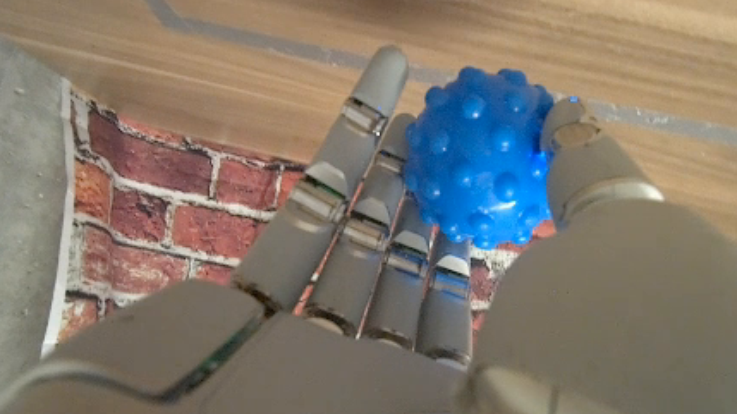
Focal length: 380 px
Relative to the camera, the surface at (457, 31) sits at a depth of 8.8 inches.
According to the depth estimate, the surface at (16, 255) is 18.3 inches from the camera.
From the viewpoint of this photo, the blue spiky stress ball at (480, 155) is 4.7 inches away.
